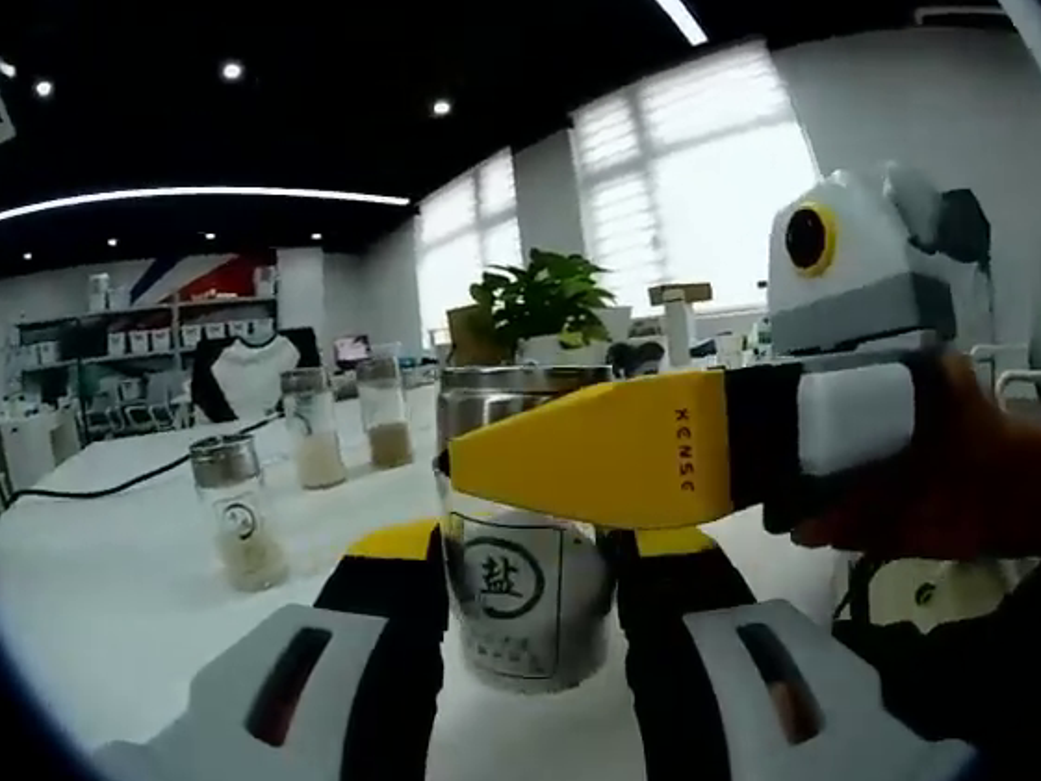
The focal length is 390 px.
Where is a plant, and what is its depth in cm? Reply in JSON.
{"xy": [553, 295], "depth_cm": 95.6}
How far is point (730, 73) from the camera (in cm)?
188.6
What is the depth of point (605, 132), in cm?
258.6
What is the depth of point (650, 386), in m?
0.058
